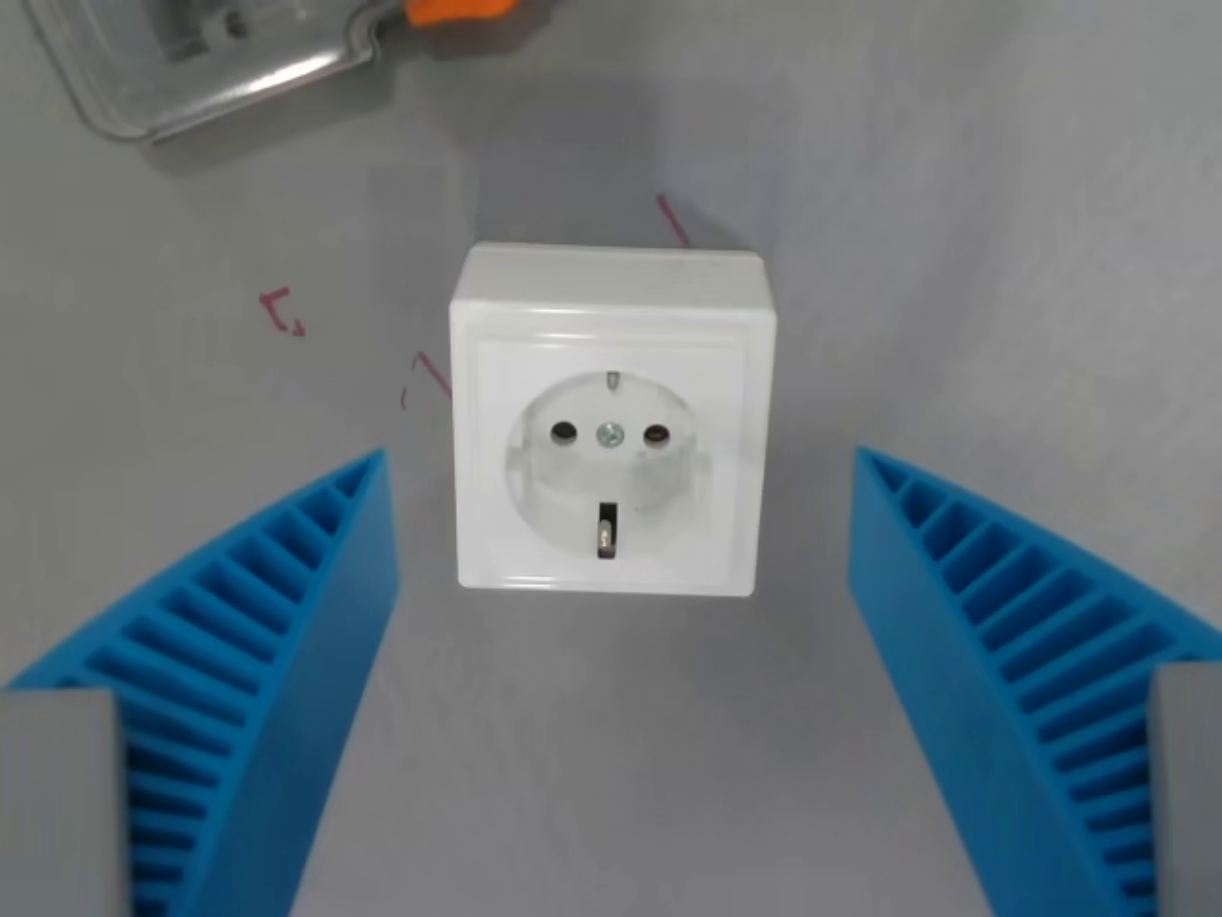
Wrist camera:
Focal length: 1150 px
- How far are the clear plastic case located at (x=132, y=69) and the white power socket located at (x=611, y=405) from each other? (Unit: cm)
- 11.8 centimetres
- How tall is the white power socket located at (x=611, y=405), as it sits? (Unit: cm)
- 5.1 centimetres
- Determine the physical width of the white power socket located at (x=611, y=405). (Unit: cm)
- 5.9 centimetres
